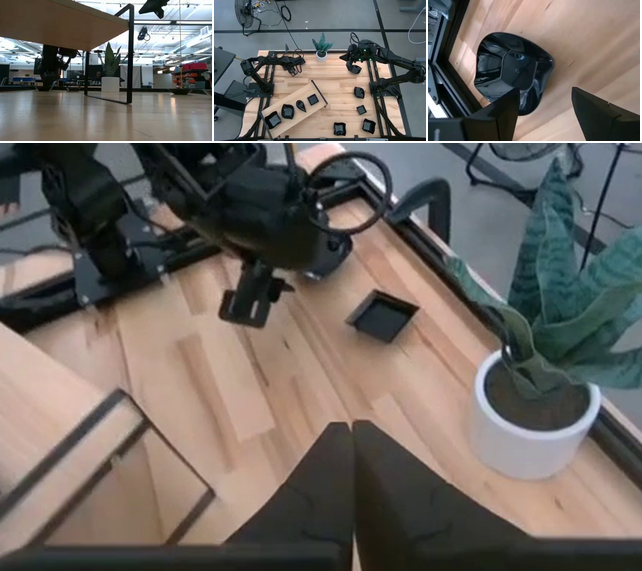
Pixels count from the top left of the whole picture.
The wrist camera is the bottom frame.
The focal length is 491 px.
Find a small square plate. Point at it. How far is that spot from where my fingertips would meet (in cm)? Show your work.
Where the fingertips would meet: at (352, 442), depth ~ 10.9 cm
Small square plate: at (384, 315), depth ~ 56.1 cm
Forward = object depth - fingertip depth = 56.1 - 10.9 = 45.2 cm
Right of the fingertips ~ 8.1 cm
Down from the fingertips ~ -6.8 cm
Distance = sqrt(forward**2 + right**2 + down**2) = sqrt(45.2**2 + 8.1**2 + (-6.8)**2) = 46.4 cm
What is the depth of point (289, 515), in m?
0.06
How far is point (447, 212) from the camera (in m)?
0.68
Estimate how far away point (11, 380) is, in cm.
39.6
